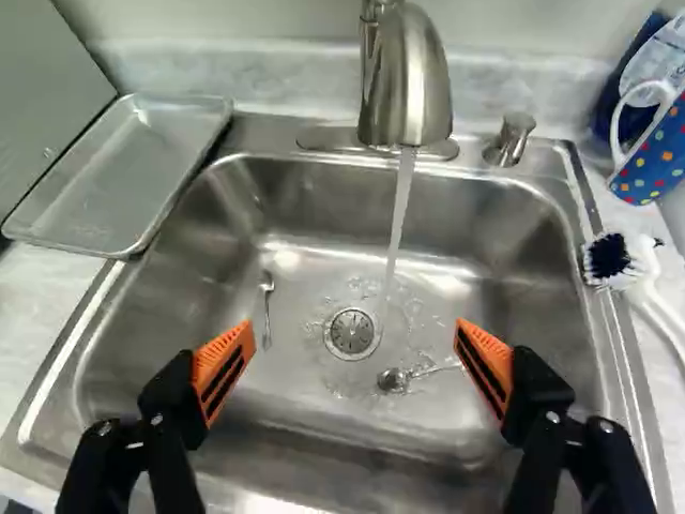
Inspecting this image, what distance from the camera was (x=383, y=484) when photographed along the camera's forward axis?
0.39m

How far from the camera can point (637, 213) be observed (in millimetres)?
333

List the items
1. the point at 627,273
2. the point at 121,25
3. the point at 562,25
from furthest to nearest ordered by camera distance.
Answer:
the point at 121,25 → the point at 562,25 → the point at 627,273

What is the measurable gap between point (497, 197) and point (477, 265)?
14.5 centimetres

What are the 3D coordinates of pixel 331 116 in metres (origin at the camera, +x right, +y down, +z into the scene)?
(-0.036, -0.270, 0.453)

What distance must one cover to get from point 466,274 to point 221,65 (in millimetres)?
574

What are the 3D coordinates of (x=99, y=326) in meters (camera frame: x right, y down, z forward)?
(-0.295, 0.068, 0.294)

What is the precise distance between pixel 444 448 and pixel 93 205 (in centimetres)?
65.8

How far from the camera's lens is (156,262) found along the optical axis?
35.0 cm

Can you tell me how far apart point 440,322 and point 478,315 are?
7.0 cm

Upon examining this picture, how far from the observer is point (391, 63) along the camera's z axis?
162 millimetres

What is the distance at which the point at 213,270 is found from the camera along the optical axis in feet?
1.48

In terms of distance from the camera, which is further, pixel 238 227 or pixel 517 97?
pixel 238 227

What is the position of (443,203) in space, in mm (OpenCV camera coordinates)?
(152, -106, 422)

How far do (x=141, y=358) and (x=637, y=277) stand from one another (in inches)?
23.10

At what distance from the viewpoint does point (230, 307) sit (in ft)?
1.62

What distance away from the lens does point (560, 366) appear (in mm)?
291

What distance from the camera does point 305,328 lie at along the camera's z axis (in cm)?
50.1

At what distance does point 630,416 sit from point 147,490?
0.45 metres

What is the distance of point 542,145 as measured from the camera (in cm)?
40.1

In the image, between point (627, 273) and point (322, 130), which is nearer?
point (627, 273)

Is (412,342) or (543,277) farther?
(412,342)

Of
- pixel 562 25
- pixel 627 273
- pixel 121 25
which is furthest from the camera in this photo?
pixel 121 25
